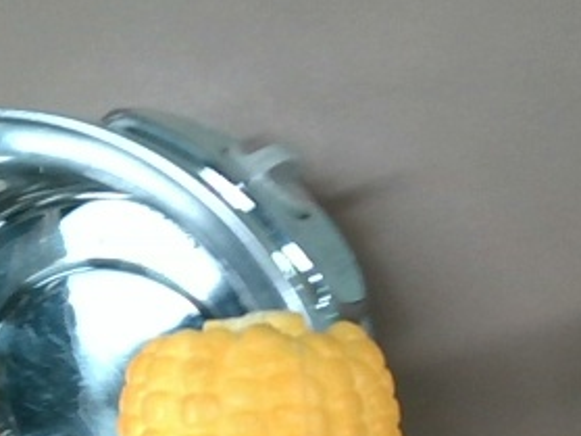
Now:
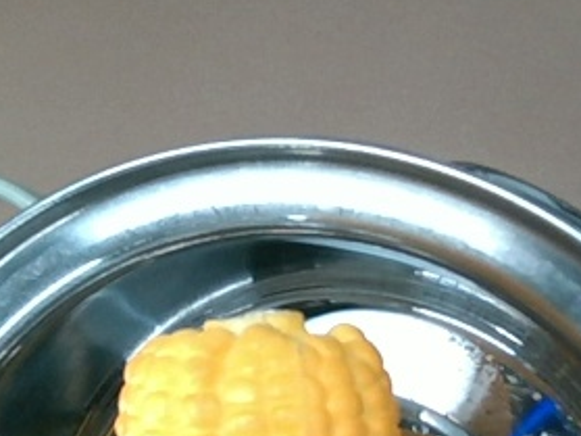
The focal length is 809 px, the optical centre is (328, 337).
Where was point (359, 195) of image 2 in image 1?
[43, 143]
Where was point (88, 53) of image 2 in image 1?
out of view
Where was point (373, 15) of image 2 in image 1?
out of view
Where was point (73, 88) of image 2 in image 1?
out of view
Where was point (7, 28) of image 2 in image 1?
out of view
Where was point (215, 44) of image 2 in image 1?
out of view
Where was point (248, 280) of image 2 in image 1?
out of view
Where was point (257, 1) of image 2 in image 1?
out of view
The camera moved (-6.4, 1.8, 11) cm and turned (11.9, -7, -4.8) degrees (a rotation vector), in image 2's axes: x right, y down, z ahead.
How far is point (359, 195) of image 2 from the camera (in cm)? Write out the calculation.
Same point in image 1: (43, 143)
Lens distortion: small
Without the rotation = (43, 143) rotated by (-11.9, 7, 4.8) degrees = (166, 301)
Shift in x = 166 − 359 = -193 px
Pixels from centre = 166 − 328 = -162 px
Depth = (focal length × move right − pixels from centre × move ahead) ÷ shift = (809 × (-6.4) − (-162) × 11) ÷ (-193) = (-5177.6 − (-1782)) ÷ (-193) = -3395.6 ÷ (-193) = 17.6 cm
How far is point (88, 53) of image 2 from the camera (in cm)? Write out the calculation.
Same point in image 1: out of view, so can't triangulate
Estimated depth ≈ 35.0 cm
